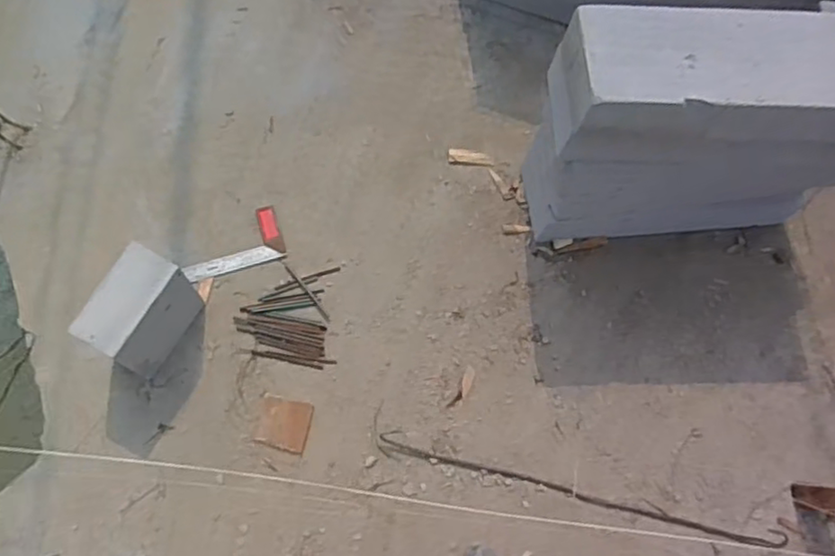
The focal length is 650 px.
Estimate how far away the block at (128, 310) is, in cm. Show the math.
Endpoints: (174, 263), (108, 357)
True size ≈ 22.3 cm
Size in the image = √((174 - 108)² + (357 - 263)²) = 115 px
Distance from the camera = focal length · true size / size in the image = 650 · 22.3 / 115 = 126.0 cm
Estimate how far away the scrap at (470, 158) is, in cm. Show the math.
Endpoints: (447, 156), (492, 160)
True size ≈ 10.8 cm
Size in the image = √((492 - 447)² + (160 - 156)²) = 45 px
Distance from the camera = focal length · true size / size in the image = 650 · 10.8 / 45 = 156.0 cm
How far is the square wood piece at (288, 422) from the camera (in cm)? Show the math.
Endpoints: (290, 400), (278, 450)
True size ≈ 10.6 cm
Size in the image = √((290 - 278)² + (450 - 400)²) = 51 px
Distance from the camera = focal length · true size / size in the image = 650 · 10.6 / 51 = 135.1 cm
